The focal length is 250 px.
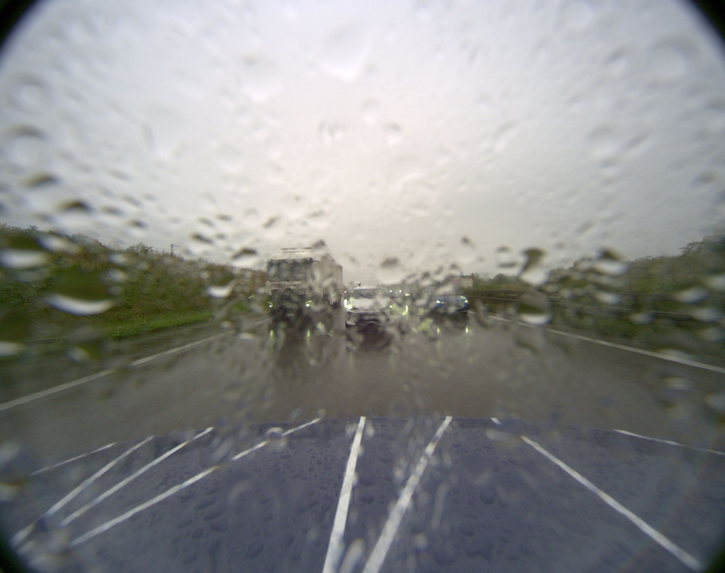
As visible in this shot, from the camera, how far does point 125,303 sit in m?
13.6

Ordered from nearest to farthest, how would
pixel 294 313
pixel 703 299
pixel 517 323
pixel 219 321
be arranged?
1. pixel 703 299
2. pixel 517 323
3. pixel 294 313
4. pixel 219 321

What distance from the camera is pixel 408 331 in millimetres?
9173

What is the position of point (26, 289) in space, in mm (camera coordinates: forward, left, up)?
(10406, 13778, -22)

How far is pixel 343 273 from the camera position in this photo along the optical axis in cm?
2878

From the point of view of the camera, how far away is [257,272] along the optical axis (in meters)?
41.2

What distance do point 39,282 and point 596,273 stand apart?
5888 cm

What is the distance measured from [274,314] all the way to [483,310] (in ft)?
38.3

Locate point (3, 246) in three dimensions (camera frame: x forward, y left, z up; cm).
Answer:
(1174, 1660, 195)

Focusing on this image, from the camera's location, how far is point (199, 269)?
26152mm

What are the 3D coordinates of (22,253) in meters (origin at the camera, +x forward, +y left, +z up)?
(12.32, 16.52, 1.74)

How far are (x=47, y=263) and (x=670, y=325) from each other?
80.1ft

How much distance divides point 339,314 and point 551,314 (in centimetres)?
1058

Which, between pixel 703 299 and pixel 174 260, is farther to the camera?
pixel 174 260

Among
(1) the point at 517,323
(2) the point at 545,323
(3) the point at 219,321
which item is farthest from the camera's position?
(3) the point at 219,321

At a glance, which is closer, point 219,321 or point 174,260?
point 219,321

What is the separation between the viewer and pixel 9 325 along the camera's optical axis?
29.6ft

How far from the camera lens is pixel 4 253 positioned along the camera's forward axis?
11.7 meters

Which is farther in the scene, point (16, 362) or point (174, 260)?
point (174, 260)

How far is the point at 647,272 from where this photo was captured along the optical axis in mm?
32260

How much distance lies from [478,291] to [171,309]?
19.7m

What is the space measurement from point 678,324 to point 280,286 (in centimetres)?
1318

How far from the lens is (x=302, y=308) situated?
12.5m
